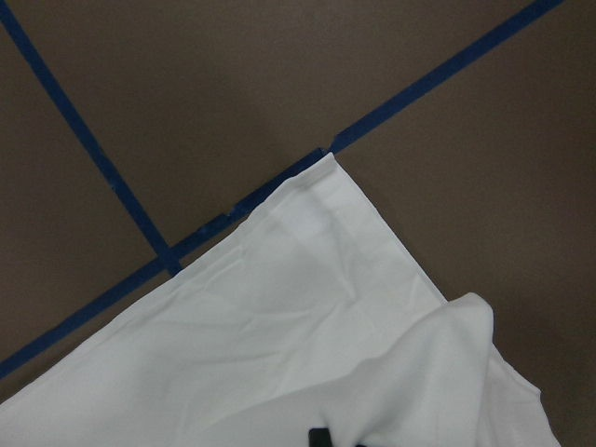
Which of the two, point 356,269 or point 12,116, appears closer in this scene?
point 356,269

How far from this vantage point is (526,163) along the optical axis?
267 mm

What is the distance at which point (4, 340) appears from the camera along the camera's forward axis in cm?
30.0

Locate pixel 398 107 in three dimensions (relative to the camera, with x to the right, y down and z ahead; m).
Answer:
(0.062, -0.072, 0.272)

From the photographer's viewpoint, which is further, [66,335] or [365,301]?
[66,335]

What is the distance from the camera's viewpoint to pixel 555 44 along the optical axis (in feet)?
0.86

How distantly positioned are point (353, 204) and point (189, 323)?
13.3cm

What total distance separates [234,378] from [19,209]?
0.19 meters

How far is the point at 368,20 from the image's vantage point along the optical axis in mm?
271

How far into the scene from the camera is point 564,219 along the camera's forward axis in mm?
266

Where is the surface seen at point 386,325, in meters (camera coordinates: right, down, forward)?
(0.054, 0.065, 0.270)

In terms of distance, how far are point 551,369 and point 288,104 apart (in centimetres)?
23.5

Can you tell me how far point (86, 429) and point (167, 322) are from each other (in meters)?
0.10

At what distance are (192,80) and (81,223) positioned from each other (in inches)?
4.79

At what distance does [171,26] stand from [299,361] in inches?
9.21

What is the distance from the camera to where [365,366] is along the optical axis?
268mm

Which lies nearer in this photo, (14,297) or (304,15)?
(304,15)

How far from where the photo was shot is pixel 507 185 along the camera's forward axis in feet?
0.88

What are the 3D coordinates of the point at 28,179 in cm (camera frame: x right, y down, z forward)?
(-18.5, -2.9, 29.3)

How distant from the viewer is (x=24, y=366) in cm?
30.0

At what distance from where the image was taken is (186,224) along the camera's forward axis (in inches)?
11.25
